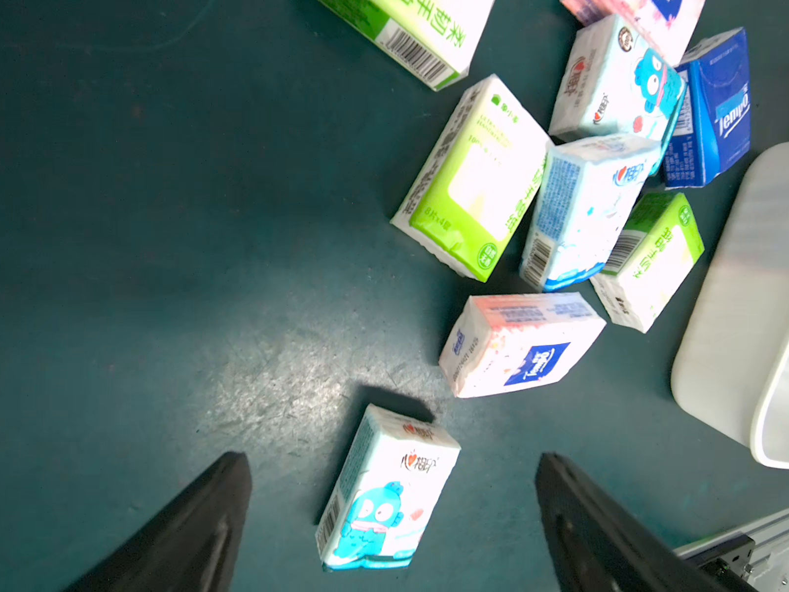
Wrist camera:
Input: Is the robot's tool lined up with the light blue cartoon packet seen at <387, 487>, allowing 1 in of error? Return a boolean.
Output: False
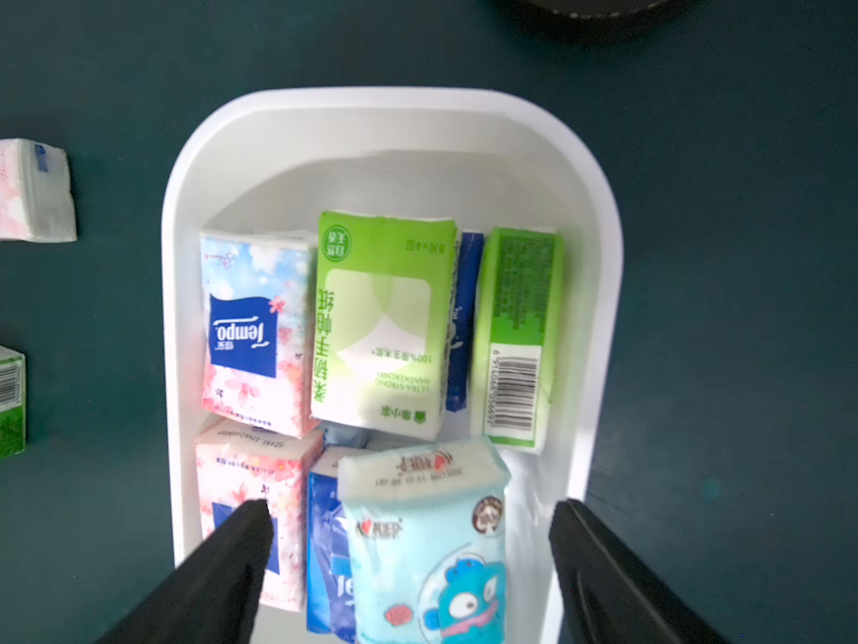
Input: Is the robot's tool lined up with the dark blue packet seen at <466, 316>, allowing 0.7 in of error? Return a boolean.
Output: False
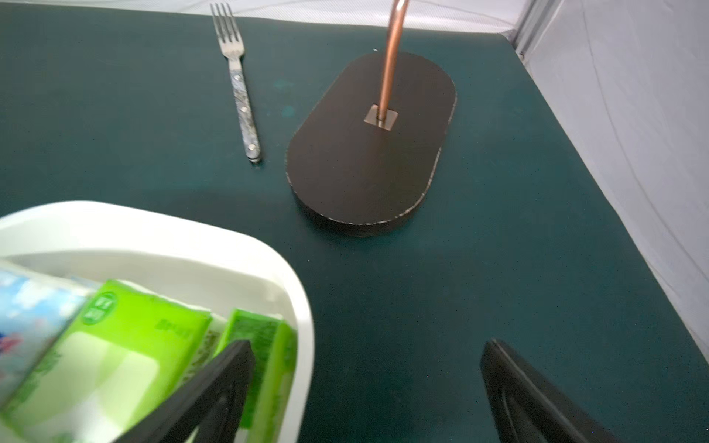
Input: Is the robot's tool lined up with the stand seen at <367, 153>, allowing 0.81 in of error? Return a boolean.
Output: False
